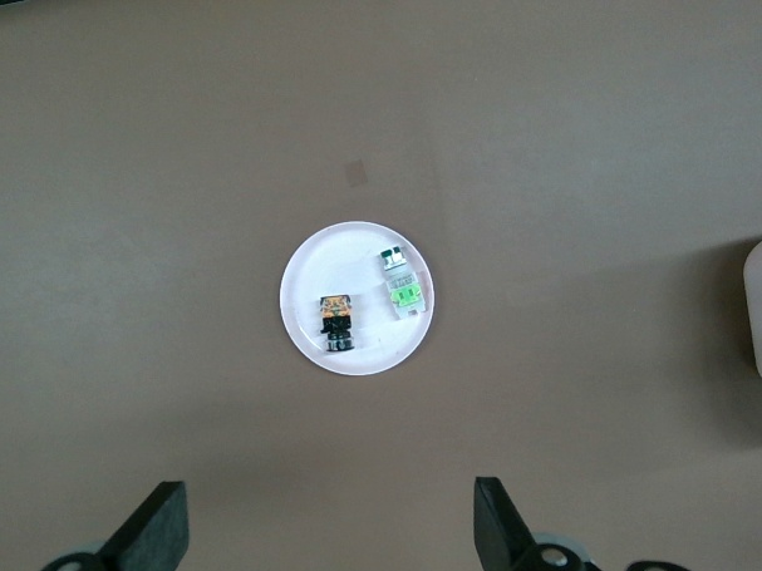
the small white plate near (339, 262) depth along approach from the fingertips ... 0.44 m
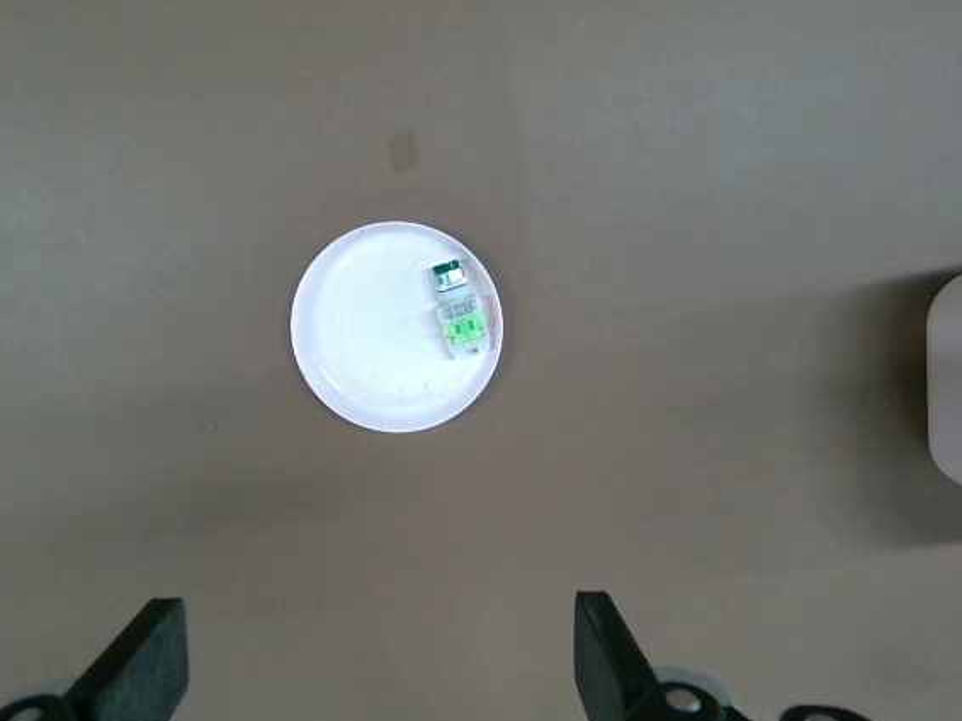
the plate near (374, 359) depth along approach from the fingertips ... 0.43 m
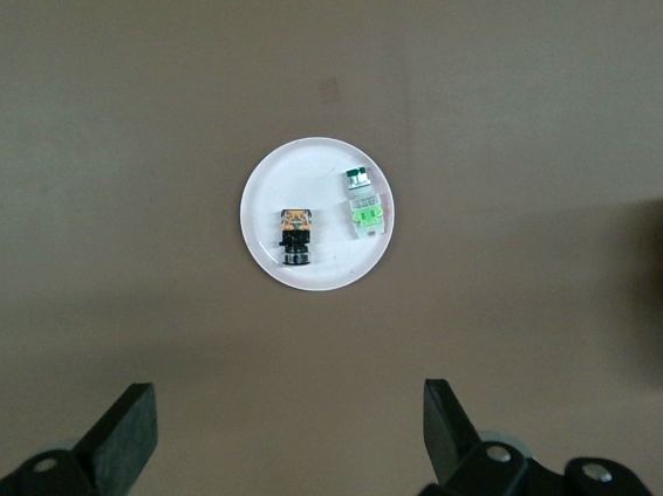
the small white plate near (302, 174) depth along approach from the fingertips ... 0.40 m
